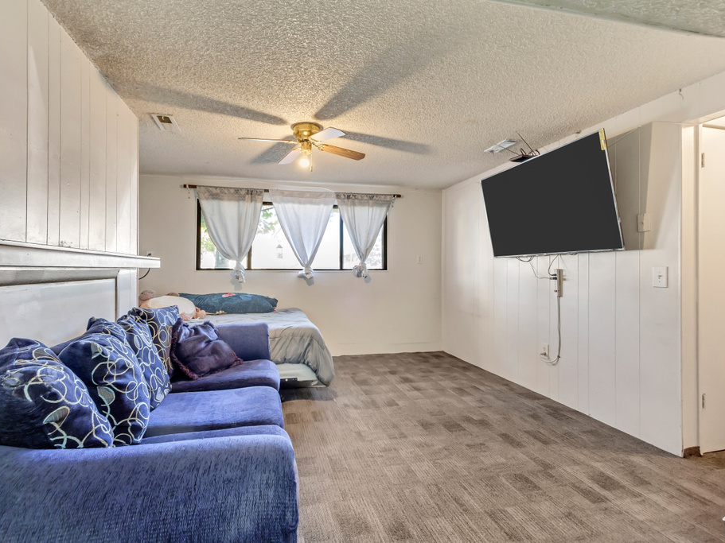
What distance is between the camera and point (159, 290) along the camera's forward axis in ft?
15.6

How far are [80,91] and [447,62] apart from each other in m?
1.89

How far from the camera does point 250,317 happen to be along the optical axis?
166 inches

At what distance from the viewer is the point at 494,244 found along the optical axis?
13.7 feet

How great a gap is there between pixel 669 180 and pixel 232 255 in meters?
4.16

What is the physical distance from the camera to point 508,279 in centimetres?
421

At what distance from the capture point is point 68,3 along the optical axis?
163 cm

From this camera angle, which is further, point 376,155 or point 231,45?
point 376,155

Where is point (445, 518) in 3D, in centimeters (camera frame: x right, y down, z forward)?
(37, 110, 181)

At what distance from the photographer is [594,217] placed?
9.47ft

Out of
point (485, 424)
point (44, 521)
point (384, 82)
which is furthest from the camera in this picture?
point (485, 424)

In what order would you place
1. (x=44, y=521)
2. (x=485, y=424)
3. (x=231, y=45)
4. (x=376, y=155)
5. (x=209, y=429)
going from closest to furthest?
(x=44, y=521), (x=209, y=429), (x=231, y=45), (x=485, y=424), (x=376, y=155)

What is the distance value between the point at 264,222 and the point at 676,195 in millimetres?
4073

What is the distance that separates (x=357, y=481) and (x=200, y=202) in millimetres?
3779

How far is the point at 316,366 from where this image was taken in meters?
3.52

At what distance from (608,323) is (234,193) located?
159 inches

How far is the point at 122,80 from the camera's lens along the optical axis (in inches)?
91.3

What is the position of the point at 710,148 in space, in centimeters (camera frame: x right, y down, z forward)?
(217, -77, 258)

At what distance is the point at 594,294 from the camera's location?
3.12m

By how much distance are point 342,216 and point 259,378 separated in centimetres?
321

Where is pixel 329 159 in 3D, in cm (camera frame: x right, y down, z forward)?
(-34, -113, 403)

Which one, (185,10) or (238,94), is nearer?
(185,10)

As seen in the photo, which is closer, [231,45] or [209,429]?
[209,429]
